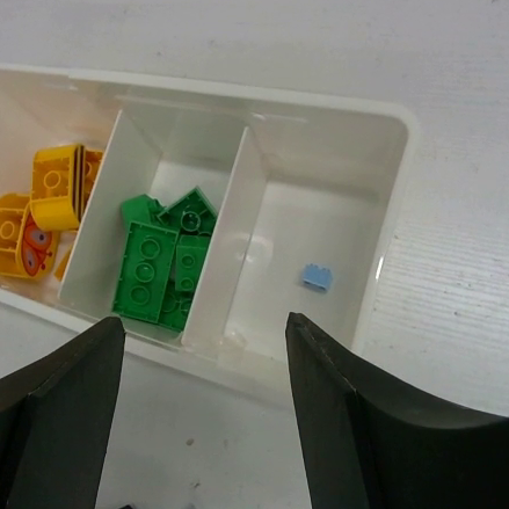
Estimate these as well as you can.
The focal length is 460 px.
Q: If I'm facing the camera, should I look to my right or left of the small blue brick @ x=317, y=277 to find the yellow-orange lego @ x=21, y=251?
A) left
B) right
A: B) right
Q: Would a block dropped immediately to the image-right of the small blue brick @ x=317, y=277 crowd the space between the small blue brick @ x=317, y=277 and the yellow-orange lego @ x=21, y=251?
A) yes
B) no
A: B) no
